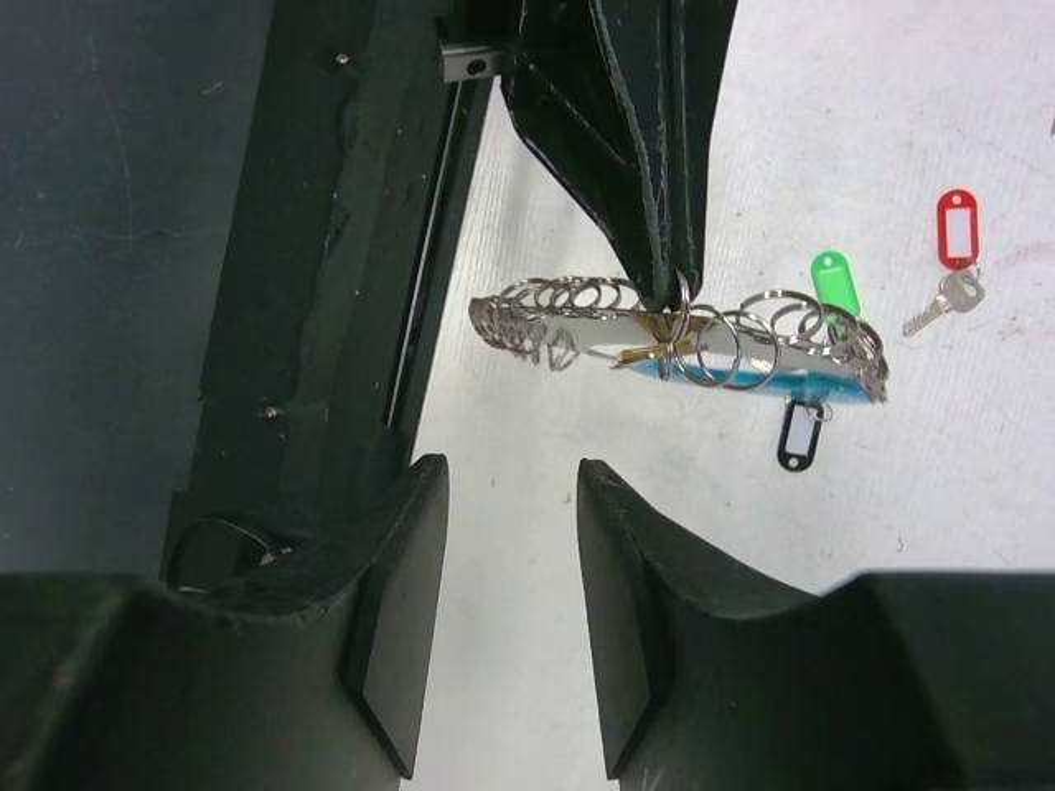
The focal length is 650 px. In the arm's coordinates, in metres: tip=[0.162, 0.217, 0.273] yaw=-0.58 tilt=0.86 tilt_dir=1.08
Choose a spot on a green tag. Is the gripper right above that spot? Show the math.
Green tag: at (833, 279)
Going straight down, the gripper lands at: (559, 415)
Error right in the picture ≈ 0.170 m
Error up in the picture ≈ 0.086 m
Picture right, in the arm's axes = (cos(yaw), sin(yaw)) = (cos(-0.58), sin(-0.58)) = (0.836, -0.548)
Picture up, in the arm's axes = (-sin(yaw), cos(yaw)) = (0.548, 0.836)
Move = error right × picture right + error up × picture up = 0.170 × (0.836, -0.548) + 0.086 × (0.548, 0.836) = (0.189, -0.021) m
Goal = tip + move = (0.162, 0.217) + (0.189, -0.021) = (0.351, 0.196) m
Distance to move = √(0.189² + (-0.021)²) = 0.190 m
Lined up (within 0.02 m)? 0.190 ≥ 0.02, so no
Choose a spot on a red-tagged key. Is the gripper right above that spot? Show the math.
Red-tagged key: at (958, 206)
Going straight down, the gripper lands at: (559, 415)
Error right in the picture ≈ 0.245 m
Error up in the picture ≈ 0.130 m
Picture right, in the arm's axes = (cos(yaw), sin(yaw)) = (cos(-0.58), sin(-0.58)) = (0.836, -0.548)
Picture up, in the arm's axes = (-sin(yaw), cos(yaw)) = (0.548, 0.836)
Move = error right × picture right + error up × picture up = 0.245 × (0.836, -0.548) + 0.130 × (0.548, 0.836) = (0.276, -0.026) m
Goal = tip + move = (0.162, 0.217) + (0.276, -0.026) = (0.438, 0.191) m
Distance to move = √(0.276² + (-0.026)²) = 0.277 m
Lined up (within 0.02 m)? 0.277 ≥ 0.02, so no
